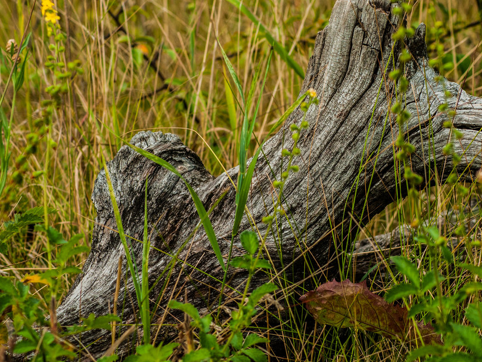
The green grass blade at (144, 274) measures 6 mm across.
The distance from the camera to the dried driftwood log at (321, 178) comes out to 699 mm.
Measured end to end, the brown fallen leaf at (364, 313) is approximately 127 mm.
